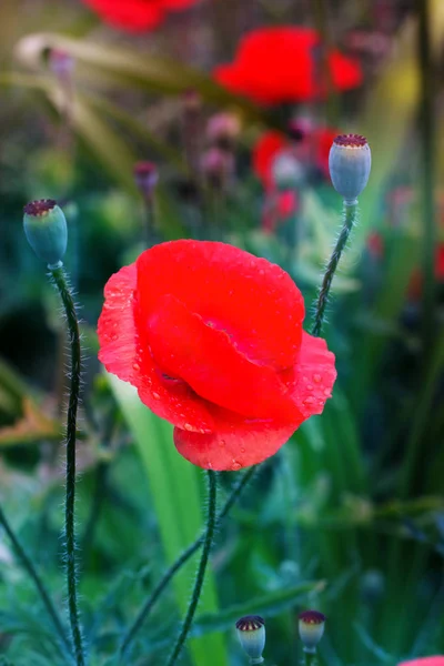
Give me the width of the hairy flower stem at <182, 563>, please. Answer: about 0.1 inches
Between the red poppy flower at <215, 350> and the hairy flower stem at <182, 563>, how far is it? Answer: about 2.9 inches
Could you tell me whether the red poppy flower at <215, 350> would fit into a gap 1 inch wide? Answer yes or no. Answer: no
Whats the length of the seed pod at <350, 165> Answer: about 0.7 inches
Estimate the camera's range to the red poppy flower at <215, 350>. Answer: about 12.4 inches
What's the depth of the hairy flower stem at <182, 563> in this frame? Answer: about 14.1 inches
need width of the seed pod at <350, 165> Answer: about 0.4 inches
